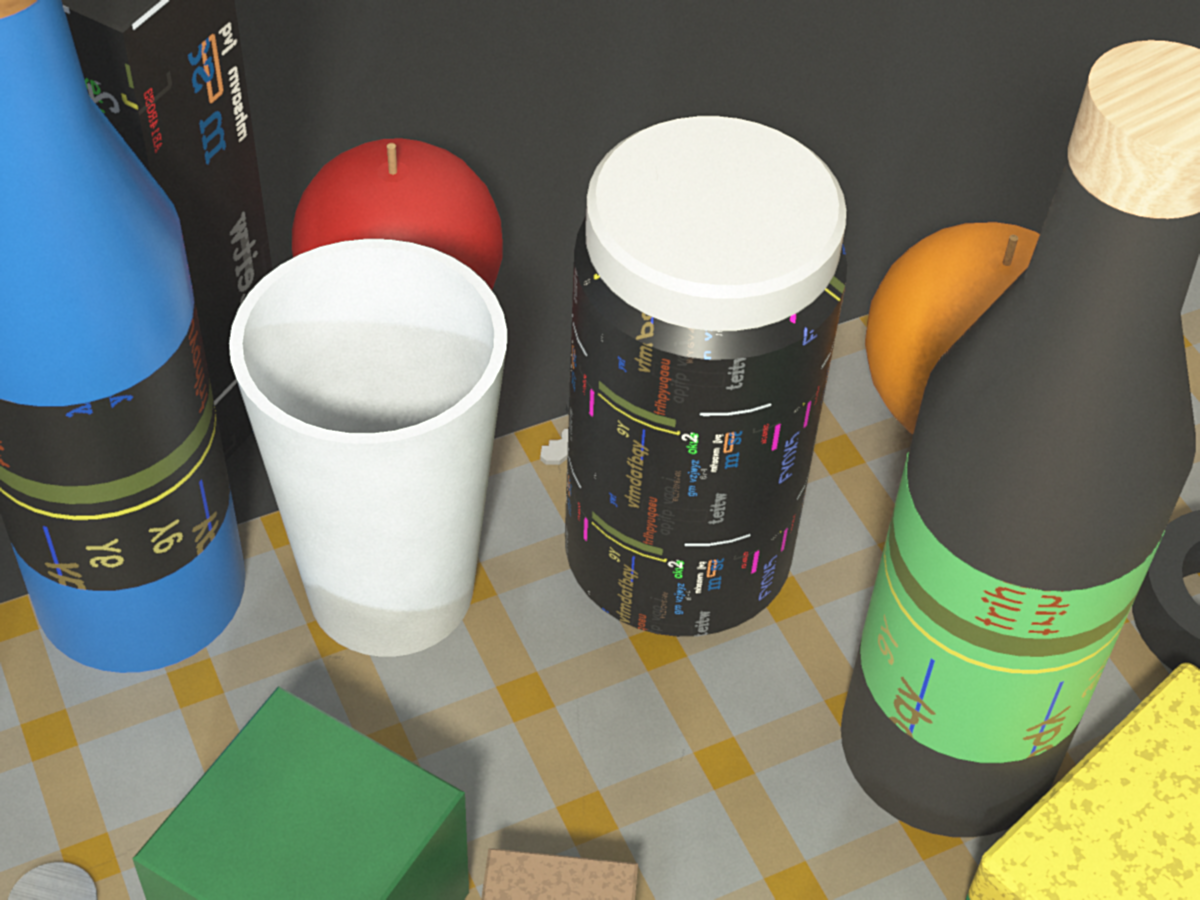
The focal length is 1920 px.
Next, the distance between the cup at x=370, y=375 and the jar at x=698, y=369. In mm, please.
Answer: 111
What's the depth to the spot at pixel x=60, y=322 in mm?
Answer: 426
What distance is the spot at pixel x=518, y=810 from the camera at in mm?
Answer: 512
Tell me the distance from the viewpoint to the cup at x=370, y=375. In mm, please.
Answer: 522
